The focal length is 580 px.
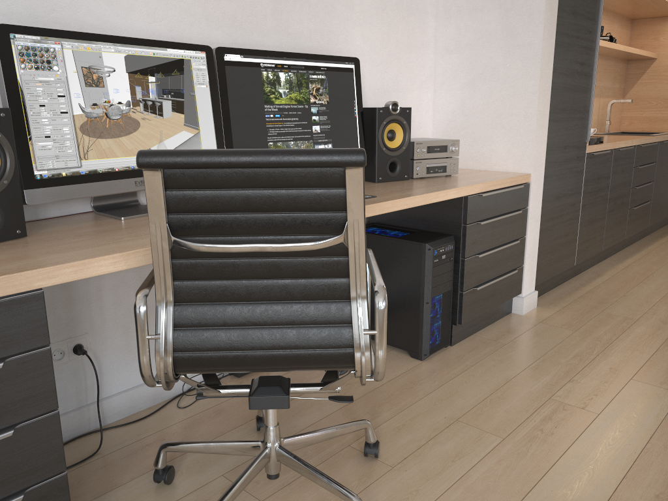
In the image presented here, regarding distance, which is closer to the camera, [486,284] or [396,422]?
[396,422]

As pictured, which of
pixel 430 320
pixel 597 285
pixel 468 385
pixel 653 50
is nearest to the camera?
pixel 468 385

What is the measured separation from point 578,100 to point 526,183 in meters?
0.72

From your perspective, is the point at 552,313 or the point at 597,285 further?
the point at 597,285

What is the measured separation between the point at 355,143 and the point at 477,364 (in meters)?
1.09

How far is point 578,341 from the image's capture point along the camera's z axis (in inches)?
107

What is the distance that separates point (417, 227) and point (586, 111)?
4.72 feet

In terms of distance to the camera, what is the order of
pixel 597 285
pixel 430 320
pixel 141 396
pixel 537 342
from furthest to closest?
1. pixel 597 285
2. pixel 537 342
3. pixel 430 320
4. pixel 141 396

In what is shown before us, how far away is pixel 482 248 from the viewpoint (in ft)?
8.71

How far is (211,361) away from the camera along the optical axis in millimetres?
1386

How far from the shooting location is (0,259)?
128cm

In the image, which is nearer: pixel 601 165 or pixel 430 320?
pixel 430 320

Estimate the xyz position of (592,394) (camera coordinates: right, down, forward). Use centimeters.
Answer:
(99, 55, 222)

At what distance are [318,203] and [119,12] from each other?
3.59 ft

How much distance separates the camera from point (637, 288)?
3.52 meters

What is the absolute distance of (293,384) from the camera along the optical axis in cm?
160

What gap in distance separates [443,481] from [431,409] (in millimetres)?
420

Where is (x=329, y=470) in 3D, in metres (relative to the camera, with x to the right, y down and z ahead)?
(-0.01, 0.67, 1.77)

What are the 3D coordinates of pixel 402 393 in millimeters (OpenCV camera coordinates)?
(266, 552, 2240)

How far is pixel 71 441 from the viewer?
6.30 feet

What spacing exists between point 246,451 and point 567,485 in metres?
0.94

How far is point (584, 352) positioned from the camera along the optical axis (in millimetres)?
2604

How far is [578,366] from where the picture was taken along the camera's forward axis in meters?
2.46
